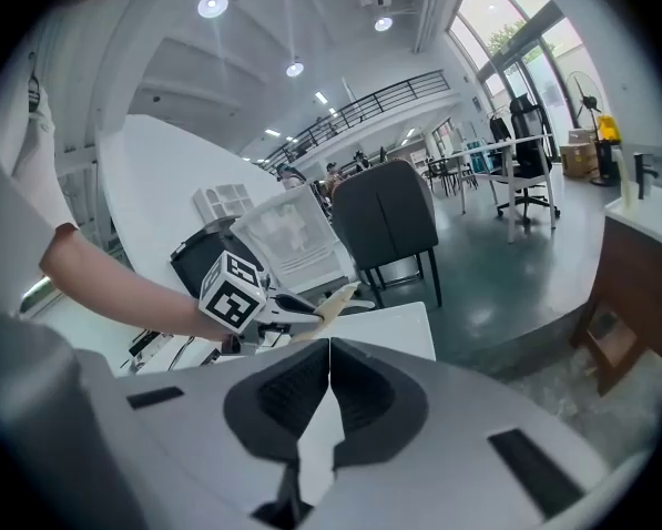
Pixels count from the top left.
Operator: Please verify whether the lens is less than 4 metres from the spot at pixel [296, 135]. Reply YES or NO.
Robot: NO
Operator: Is the distance from the camera to the spot at pixel [243, 181] smaller than the distance from the camera to the spot at pixel [312, 152]? Reply YES or NO.
Robot: YES
Operator: How far apart, point to point, are the spot at pixel [365, 287] and the spot at pixel [243, 181], in meters?
Robot: approx. 3.32 metres
Operator: How far would I have to move to get from the spot at pixel [479, 285] to the spot at pixel [298, 138] in a straight line, in meters?
Robot: approx. 6.60 metres
Operator: How far from the camera would you say the spot at pixel [398, 252] is, in meters?
Robot: approx. 0.70 metres
Operator: Compute the depth of the spot at pixel [298, 138] in camera coordinates. (Unit: meters)
Robot: approx. 5.03 metres
